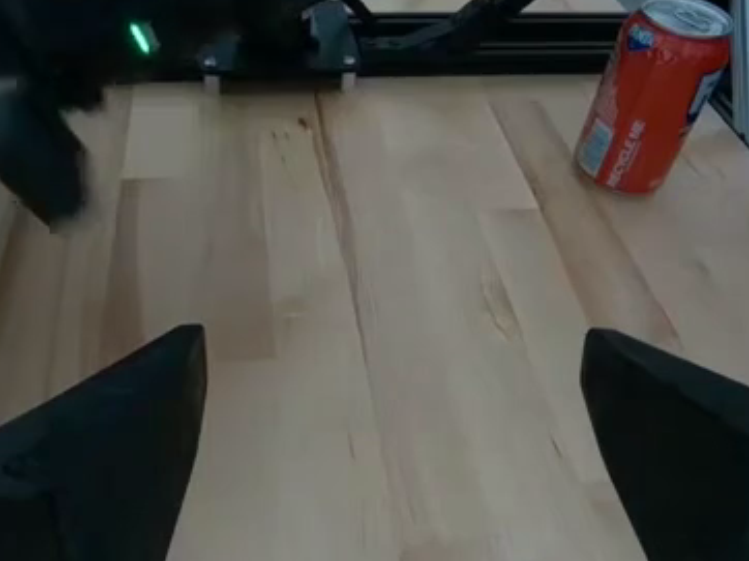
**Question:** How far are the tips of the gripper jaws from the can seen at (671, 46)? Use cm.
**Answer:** approximately 36.0 cm

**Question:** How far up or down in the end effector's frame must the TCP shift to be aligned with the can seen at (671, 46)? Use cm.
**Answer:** up 3.4 cm

